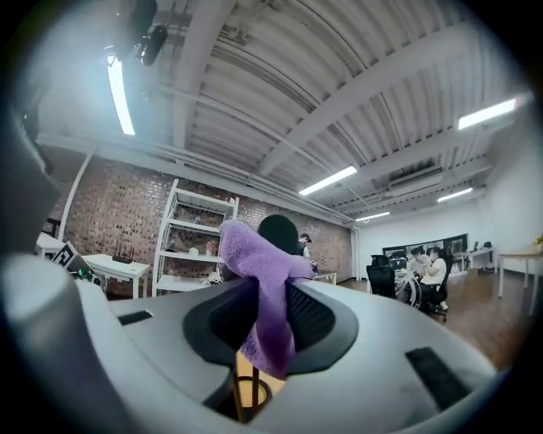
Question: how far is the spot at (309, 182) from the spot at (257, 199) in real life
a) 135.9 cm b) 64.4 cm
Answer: a

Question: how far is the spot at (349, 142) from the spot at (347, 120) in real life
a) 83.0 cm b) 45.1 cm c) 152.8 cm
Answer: b

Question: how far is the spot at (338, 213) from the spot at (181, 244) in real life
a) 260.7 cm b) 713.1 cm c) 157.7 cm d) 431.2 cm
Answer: d

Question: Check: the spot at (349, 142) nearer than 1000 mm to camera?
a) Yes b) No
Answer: b

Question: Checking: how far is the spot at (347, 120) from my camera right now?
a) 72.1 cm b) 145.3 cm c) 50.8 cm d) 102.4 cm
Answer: b

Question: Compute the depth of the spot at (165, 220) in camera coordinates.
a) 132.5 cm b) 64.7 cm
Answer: a

